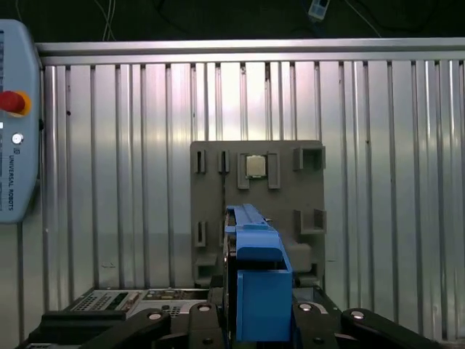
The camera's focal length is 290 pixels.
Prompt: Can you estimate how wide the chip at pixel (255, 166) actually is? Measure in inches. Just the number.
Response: 1.2

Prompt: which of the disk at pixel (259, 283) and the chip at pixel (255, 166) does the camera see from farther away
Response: chip

